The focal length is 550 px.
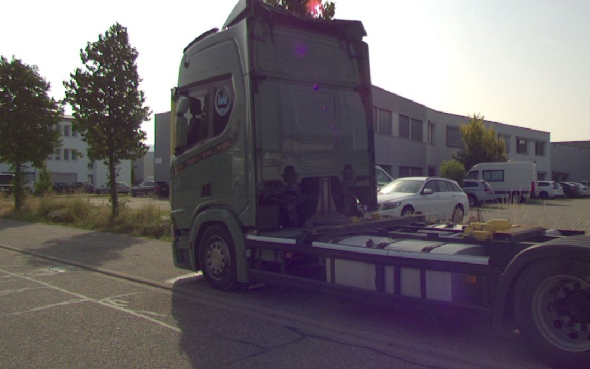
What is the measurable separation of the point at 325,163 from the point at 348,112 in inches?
35.2

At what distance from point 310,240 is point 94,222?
488 inches

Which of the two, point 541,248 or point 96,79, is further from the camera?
point 96,79

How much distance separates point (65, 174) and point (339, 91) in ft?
240

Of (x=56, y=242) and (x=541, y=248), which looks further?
(x=56, y=242)

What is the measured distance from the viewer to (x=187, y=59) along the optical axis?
810 cm

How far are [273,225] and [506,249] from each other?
2.98 metres

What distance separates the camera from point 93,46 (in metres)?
17.0

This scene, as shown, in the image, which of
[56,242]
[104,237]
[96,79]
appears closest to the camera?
[56,242]

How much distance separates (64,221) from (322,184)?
512 inches

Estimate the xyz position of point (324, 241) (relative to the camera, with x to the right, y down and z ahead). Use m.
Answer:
(0.34, 0.64, 6.37)

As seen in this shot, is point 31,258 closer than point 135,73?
Yes

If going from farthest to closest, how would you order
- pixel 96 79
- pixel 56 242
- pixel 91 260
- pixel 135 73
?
pixel 135 73, pixel 96 79, pixel 56 242, pixel 91 260

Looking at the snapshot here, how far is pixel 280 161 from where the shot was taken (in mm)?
7240

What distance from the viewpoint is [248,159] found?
6.97 m

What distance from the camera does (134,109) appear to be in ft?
55.5

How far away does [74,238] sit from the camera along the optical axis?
14597 mm

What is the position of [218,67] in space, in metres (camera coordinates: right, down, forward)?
(-1.01, -1.52, 7.39)

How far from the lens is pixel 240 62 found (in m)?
7.03

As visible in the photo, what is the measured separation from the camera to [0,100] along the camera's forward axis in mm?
21578

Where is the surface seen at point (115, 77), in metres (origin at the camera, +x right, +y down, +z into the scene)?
(-5.28, -3.09, 16.67)

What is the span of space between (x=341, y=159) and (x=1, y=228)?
46.8 ft

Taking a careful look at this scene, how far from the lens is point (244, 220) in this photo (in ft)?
23.2
